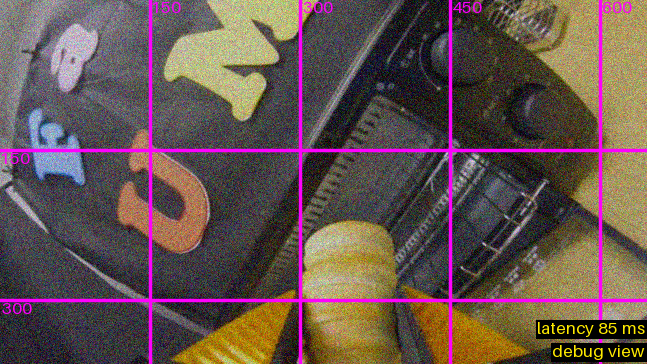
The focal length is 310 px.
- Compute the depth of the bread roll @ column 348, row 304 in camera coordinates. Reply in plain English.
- The depth is 12.4 cm.
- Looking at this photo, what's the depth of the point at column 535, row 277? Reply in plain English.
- Approximately 18.0 cm.
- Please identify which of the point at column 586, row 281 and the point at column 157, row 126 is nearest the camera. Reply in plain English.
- It looks like the point at column 586, row 281 is nearer.
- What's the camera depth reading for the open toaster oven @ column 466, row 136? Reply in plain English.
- 16.4 cm, roughly.
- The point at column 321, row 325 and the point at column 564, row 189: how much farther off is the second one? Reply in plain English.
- Around 7.5 cm, I think.
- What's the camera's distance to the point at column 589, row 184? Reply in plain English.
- Somewhere near 16.9 cm.
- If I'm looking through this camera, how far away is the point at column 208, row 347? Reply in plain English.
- It's roughly 8.9 cm from the lens.
